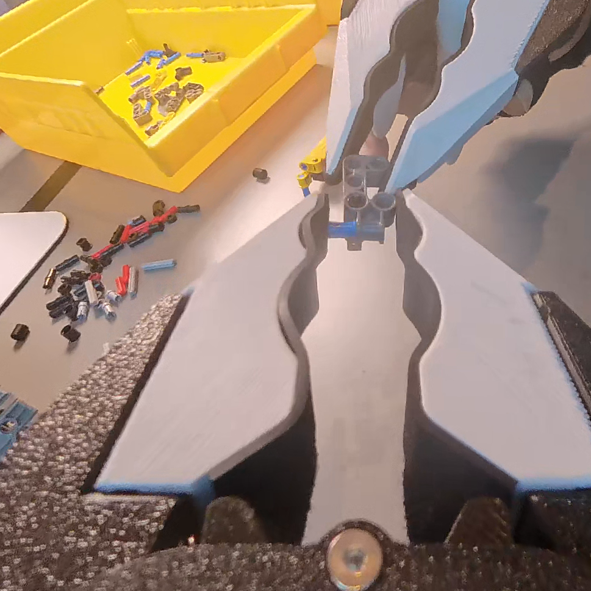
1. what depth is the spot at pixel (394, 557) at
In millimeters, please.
54
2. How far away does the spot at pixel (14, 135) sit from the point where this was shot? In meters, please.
0.515
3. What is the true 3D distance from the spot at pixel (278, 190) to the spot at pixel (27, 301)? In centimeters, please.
18.6
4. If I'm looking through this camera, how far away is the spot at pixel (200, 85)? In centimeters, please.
47.5
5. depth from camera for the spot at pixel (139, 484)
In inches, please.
2.7
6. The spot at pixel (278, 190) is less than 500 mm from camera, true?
Yes.
